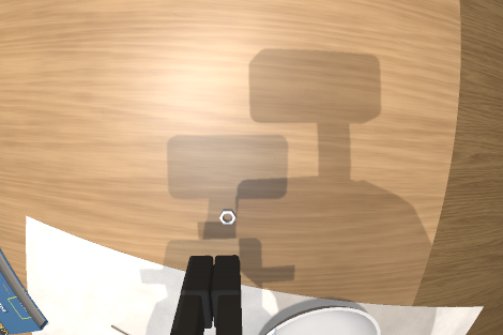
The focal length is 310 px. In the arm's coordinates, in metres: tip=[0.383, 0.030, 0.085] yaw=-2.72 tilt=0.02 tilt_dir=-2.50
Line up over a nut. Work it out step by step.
Nut: at (227, 221)
Going straight down, the gripper lands at: (220, 192)
Gap right in the picture ~ 0.003 m
Gap up in the picture ~ -0.020 m
Picture right, in the arm's axes = (cos(yaw), sin(yaw)) = (cos(-2.72), sin(-2.72)) = (-0.912, -0.409)
Picture up, in the arm's axes = (-sin(yaw), cos(yaw)) = (0.409, -0.912)
Move = gap right * picture right + gap up * picture up = 0.003 * (-0.912, -0.409) + (-0.020) * (0.409, -0.912) = (-0.011, 0.017) m
Target = tip + move = (0.383, 0.030) + (-0.011, 0.017) = (0.372, 0.047) m
Distance to move = sqrt((-0.011)**2 + 0.017**2) = 0.02025 m
Lined up before the move (within 0.02 m)? 0.02025 >= 0.02, so no
